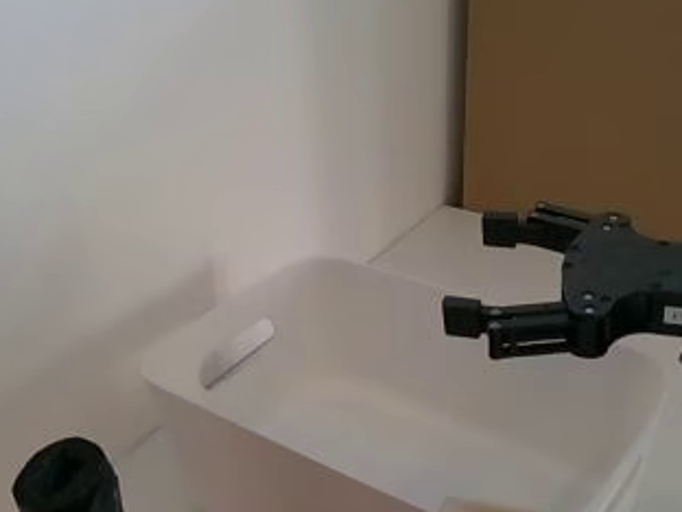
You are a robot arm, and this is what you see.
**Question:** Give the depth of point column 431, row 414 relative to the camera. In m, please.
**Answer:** The z-distance from the camera to point column 431, row 414 is 0.655 meters.

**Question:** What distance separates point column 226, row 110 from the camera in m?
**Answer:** Seen from the camera, point column 226, row 110 lies at a depth of 0.661 meters.

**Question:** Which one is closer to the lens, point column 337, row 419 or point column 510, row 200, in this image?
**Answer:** Of point column 337, row 419 and point column 510, row 200, the one in front from the camera's view is point column 337, row 419.

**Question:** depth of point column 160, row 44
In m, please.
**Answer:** Looking through the camera, point column 160, row 44 is about 0.592 meters away.

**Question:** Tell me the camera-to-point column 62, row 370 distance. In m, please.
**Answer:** Looking through the camera, point column 62, row 370 is about 0.583 meters away.

